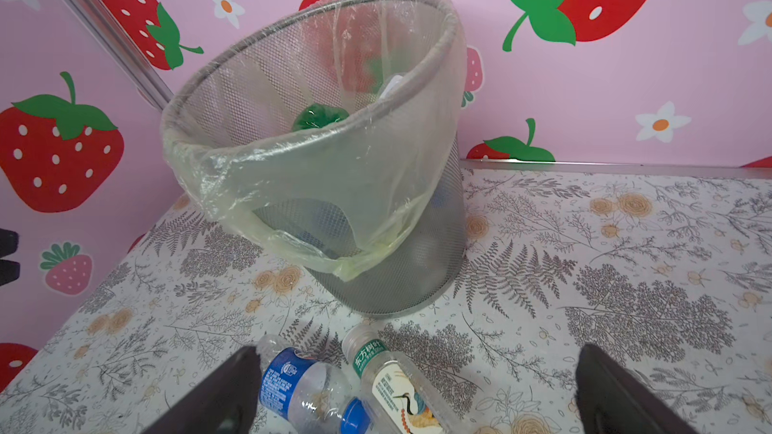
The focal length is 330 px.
Is the white-labelled bottle at (422, 430) still farther away than 20 cm along the line the tool tip is pointing? Answer yes or no.
no
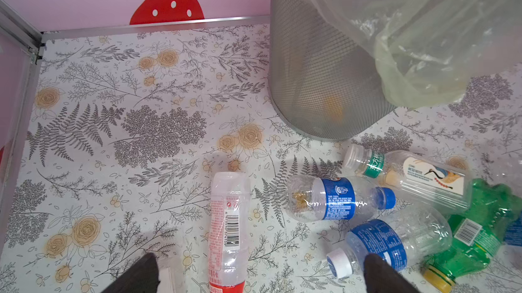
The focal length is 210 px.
Is the green bottle still farther away than 22 cm along the line the tool tip is pointing? Answer yes or no.
no
